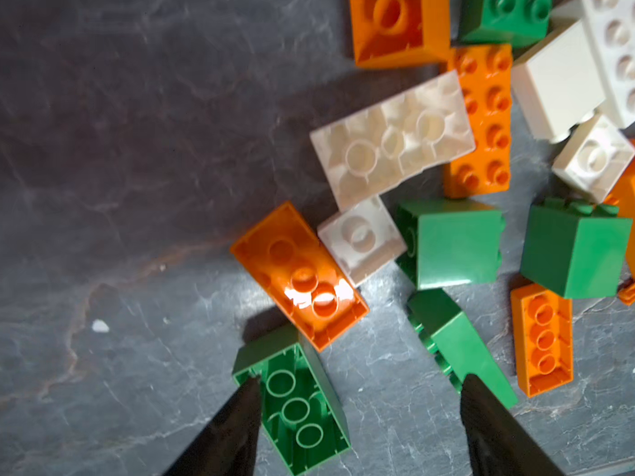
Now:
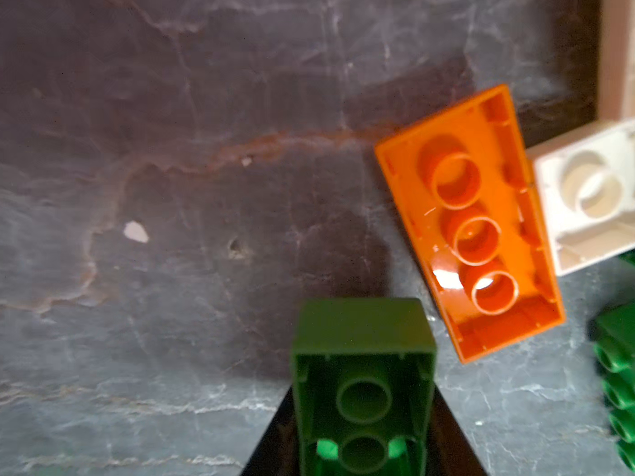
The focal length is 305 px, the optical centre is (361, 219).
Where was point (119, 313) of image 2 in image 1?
[97, 381]
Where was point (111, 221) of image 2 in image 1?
[82, 323]
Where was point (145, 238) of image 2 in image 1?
[107, 328]
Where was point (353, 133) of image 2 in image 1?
[223, 236]
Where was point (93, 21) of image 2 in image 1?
[55, 215]
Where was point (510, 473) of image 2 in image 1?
[395, 419]
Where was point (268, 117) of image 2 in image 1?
[170, 240]
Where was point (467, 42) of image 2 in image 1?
[275, 175]
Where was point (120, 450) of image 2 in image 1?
out of view
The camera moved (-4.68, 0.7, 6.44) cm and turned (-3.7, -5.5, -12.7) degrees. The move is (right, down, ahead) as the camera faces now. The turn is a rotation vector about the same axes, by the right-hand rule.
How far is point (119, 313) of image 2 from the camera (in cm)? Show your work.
In image 1: (97, 381)
Lens distortion: small, but non-square pixels can throw off triangulation
Estimated depth ≈ 9.5 cm
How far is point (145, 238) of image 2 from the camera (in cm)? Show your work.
In image 1: (107, 328)
Lens distortion: small, but non-square pixels can throw off triangulation
Estimated depth ≈ 8.8 cm
